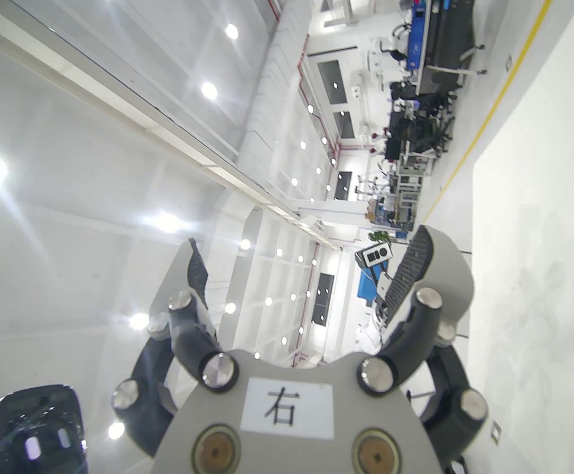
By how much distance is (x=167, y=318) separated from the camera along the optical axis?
3.08 inches

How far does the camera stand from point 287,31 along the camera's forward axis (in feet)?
15.286

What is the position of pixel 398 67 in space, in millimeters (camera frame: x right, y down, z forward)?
(1623, -2318, 3117)

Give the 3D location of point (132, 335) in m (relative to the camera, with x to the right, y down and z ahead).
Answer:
(-2.397, 1.708, 3.081)

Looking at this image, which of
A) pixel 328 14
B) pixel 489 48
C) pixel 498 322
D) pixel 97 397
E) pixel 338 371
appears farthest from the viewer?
pixel 328 14

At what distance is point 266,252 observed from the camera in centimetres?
524.7

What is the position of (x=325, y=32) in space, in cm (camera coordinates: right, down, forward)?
(85.1, -458.4, 502.2)

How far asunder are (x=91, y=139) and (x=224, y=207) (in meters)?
2.185

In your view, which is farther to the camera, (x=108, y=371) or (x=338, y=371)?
(x=108, y=371)

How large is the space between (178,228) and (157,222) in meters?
0.358

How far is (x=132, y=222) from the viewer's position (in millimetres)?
3055

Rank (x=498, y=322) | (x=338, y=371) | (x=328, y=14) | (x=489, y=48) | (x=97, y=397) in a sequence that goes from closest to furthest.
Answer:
(x=338, y=371), (x=498, y=322), (x=489, y=48), (x=97, y=397), (x=328, y=14)

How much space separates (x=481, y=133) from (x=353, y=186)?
4171 mm

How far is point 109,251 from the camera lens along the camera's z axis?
9.336ft

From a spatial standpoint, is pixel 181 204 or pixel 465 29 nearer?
pixel 465 29

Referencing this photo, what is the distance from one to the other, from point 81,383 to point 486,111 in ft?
19.800

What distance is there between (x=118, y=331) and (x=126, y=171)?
90.76 inches

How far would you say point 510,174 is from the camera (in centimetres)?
40.2

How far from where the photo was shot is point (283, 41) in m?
4.639

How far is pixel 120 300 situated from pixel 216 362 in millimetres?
3972

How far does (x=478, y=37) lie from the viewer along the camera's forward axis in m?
2.562

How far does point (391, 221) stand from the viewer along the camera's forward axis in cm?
549.0

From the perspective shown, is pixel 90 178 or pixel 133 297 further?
pixel 133 297
